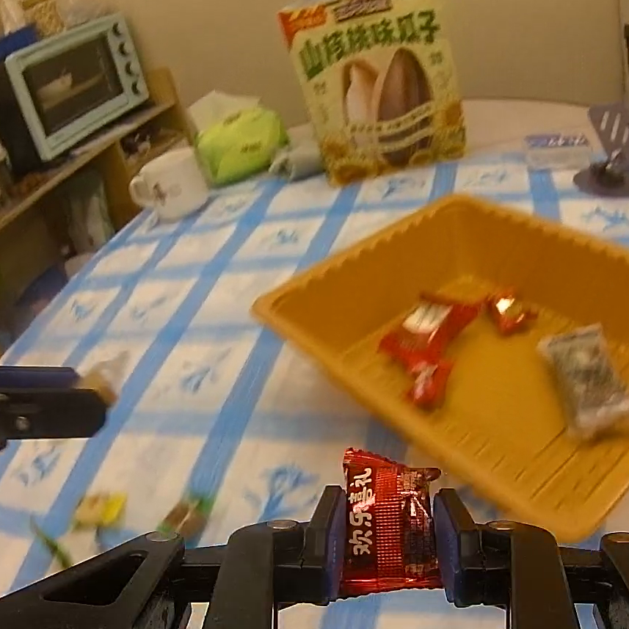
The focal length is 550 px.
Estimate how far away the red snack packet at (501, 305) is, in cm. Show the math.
Actual size ~ 3.6 cm
Opposite edges: (490, 294), (524, 327)
Size in pixels = sqrt((524 - 490)**2 + (327 - 294)**2) = 47 px
Depth = focal length * actual size / size in pixels = 550 * 3.6 / 47 = 42.1 cm
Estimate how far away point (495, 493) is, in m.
0.233
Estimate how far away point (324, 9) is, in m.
0.524
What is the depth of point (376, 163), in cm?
66.9
